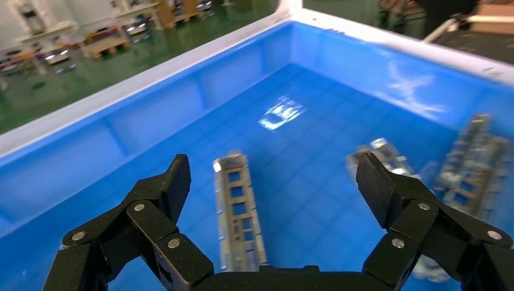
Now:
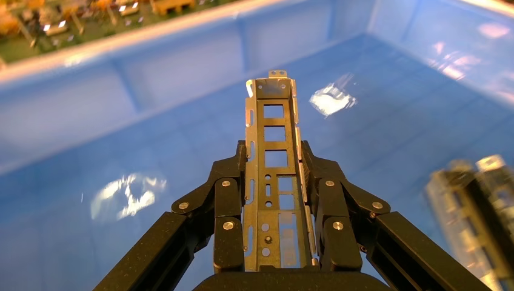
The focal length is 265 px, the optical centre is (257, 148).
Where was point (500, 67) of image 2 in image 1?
[380, 78]
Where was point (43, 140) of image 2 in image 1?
[51, 192]
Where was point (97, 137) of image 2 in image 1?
[95, 181]
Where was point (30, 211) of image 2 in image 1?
[56, 249]
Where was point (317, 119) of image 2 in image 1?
[267, 134]
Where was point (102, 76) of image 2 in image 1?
[97, 131]
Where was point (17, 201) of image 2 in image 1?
[41, 244]
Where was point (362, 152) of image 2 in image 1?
[302, 152]
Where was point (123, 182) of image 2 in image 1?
hidden
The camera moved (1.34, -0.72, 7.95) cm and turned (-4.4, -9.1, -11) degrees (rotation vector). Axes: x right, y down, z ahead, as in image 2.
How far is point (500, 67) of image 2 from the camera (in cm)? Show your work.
Match in image 1: (380, 78)
Lens distortion: small
With the camera's turn undone = (380, 78) rotated by (4.4, 9.1, 11) degrees = (454, 80)
Parallax in x = 454 - 500 = -46 px
Pixels from centre = 454 - 257 = 197 px
Depth = (focal length * move right - pixels from centre * move ahead) / parallax = (265 * 1.34 - 197 * 7.95) / (-46) = (355.1 - 1566.15) / (-46) = -1211.05 / (-46) = 26.3 cm
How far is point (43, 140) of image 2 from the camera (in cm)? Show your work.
Match in image 1: (51, 192)
Lens distortion: small
With the camera's turn undone = (51, 192) rotated by (4.4, 9.1, 11) degrees = (110, 136)
Parallax in x = 110 - 43 = 67 px
Pixels from centre = 110 - 257 = -147 px
Depth = (focal length * move right - pixels from centre * move ahead) / parallax = (265 * 1.34 - (-147) * 7.95) / 67 = (355.1 - (-1168.65)) / 67 = 1523.75 / 67 = 22.7 cm
